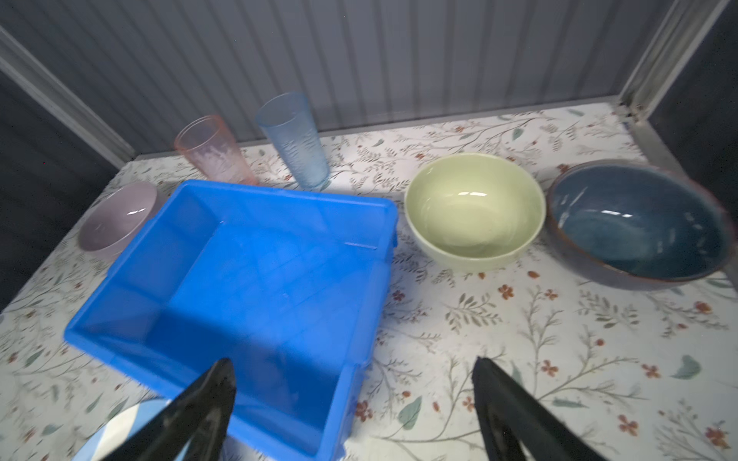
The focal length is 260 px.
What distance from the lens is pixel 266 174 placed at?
548 mm

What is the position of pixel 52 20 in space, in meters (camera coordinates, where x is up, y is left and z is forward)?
(0.372, 0.587, 0.499)

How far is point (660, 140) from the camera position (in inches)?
16.22

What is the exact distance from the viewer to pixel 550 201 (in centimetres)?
28.9

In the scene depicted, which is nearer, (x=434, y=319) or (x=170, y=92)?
(x=434, y=319)

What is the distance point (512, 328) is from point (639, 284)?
11.4 cm

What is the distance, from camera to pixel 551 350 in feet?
0.879

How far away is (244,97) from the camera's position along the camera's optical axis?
574mm

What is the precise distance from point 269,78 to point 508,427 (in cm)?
60.9

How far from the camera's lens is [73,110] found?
63.9cm

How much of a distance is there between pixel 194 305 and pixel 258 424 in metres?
0.255

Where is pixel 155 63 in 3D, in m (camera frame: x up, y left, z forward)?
(0.316, 0.418, 0.540)

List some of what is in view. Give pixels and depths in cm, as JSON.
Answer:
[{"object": "bin", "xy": [280, 279], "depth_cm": 39.1}]

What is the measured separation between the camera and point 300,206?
363 mm

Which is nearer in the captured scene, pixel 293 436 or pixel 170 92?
pixel 293 436

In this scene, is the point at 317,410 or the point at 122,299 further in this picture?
the point at 122,299

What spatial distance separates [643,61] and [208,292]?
77.7 cm

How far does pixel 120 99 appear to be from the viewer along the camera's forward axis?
62.2 cm
